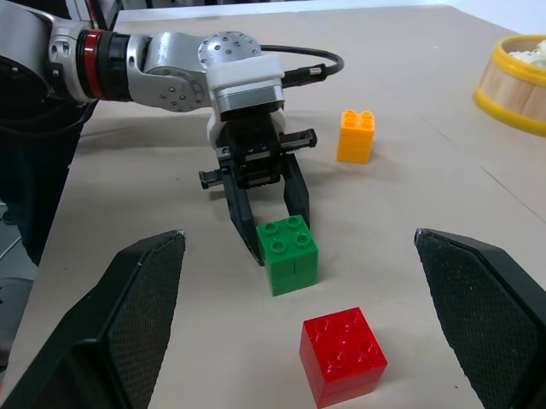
I'm trying to figure out if the spot at column 497, row 210 or the spot at column 310, row 248 is closer to the camera. Which?
the spot at column 310, row 248
distance from the spot at column 310, row 248 to the spot at column 371, row 317? Measure in centimetres.
5.6 cm
Compute the depth of the spot at column 378, row 80 in camera coordinates. Measure in centimetres.
45.6 cm
